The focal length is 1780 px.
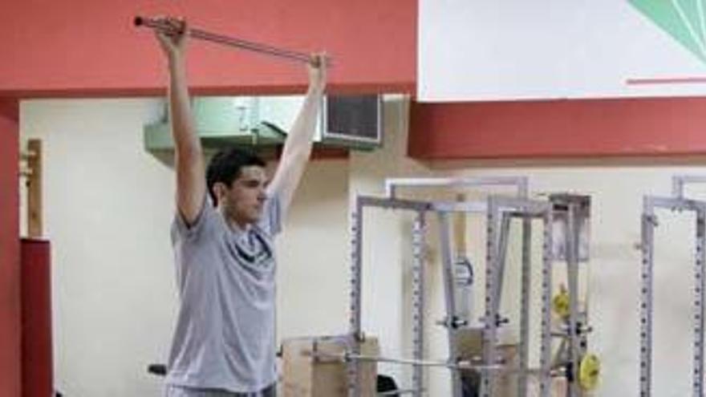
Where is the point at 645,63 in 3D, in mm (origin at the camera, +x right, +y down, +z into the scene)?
(817, -377, 4980)

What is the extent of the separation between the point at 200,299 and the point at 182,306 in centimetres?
8

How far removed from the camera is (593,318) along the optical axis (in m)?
10.2

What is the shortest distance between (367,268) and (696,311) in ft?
7.34

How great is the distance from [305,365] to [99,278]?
183cm

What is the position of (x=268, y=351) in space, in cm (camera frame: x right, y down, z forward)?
(-19, 34, 393)

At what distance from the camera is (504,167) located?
10.3 meters

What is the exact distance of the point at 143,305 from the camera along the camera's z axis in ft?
33.2

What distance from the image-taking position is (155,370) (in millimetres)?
9178

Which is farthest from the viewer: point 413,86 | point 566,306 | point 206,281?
point 566,306

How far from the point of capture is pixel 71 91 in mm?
6261

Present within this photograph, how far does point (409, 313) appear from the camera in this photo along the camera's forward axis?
401 inches

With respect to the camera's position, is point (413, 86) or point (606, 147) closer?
point (413, 86)

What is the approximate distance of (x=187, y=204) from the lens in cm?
373

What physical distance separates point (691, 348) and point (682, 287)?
338mm

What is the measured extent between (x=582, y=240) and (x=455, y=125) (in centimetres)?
128

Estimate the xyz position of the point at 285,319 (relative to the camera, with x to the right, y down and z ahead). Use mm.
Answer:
(-423, 756, 11122)

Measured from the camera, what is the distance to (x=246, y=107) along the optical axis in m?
9.47

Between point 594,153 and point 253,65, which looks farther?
point 594,153

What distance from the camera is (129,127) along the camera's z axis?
992cm

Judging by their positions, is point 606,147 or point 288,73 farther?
point 606,147

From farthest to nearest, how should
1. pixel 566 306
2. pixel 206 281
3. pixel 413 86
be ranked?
1. pixel 566 306
2. pixel 413 86
3. pixel 206 281

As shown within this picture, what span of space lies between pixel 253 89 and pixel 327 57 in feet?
3.82
